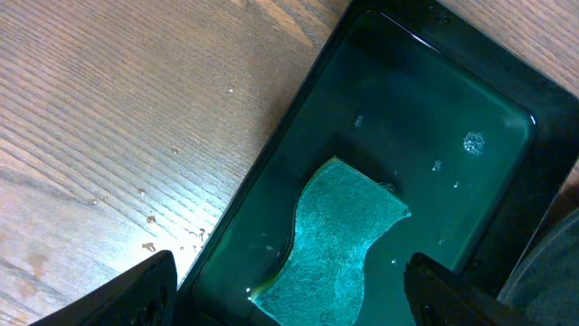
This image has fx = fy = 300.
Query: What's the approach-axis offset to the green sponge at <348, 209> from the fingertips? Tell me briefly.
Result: About 9.4 cm.
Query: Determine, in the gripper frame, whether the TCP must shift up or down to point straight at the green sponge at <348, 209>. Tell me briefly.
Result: You'd move down.
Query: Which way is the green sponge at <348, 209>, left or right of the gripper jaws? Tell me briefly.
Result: right
